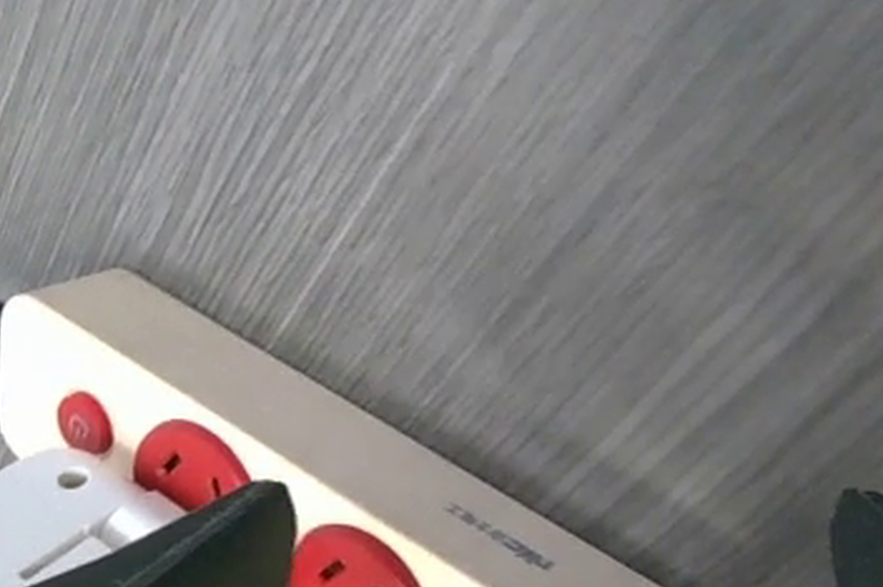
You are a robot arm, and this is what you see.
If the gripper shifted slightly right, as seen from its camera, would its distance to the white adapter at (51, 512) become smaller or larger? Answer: Larger.
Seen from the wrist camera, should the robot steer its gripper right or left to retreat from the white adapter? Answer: Right.
